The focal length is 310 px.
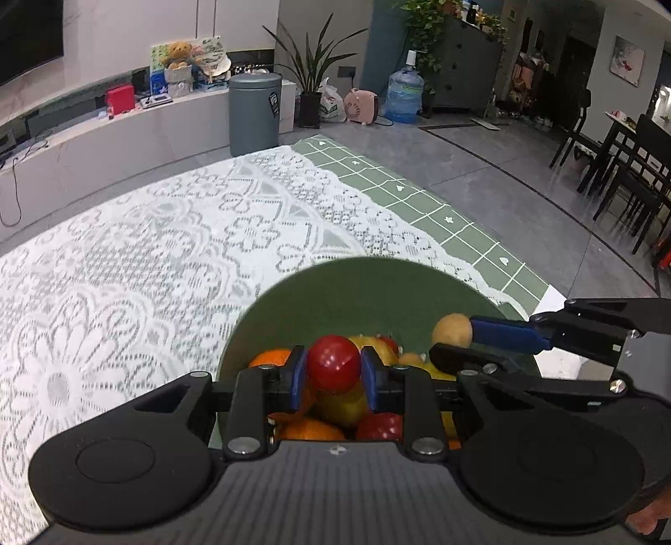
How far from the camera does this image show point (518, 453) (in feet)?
0.16

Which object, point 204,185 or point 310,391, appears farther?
point 204,185

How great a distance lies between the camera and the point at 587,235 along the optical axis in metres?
1.38

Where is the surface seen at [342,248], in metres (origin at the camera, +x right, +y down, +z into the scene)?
(0.007, -0.034, 0.350)

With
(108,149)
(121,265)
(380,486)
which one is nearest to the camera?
(380,486)

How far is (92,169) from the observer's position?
101.8 cm

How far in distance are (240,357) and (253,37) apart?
1.89 metres

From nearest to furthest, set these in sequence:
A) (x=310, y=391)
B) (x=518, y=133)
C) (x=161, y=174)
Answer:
(x=310, y=391)
(x=161, y=174)
(x=518, y=133)

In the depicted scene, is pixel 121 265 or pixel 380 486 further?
pixel 121 265

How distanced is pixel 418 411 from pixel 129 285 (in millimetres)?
314

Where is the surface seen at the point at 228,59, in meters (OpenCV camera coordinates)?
(-0.575, -1.173, 1.290)

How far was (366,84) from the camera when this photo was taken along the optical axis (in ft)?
6.76

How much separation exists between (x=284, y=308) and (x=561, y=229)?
171.4 centimetres

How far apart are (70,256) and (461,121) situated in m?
3.06

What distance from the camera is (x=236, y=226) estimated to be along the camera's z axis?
361 millimetres

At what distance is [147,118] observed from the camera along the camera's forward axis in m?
1.08

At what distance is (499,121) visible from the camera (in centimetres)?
296.4

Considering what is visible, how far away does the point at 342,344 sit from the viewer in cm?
15.3

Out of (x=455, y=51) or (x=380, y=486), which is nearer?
(x=380, y=486)

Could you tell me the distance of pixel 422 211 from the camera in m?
0.43

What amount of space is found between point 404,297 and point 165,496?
0.707 feet

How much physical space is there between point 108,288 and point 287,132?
5.362 feet

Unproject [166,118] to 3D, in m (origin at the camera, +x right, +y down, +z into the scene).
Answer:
(-0.781, -0.738, 1.139)
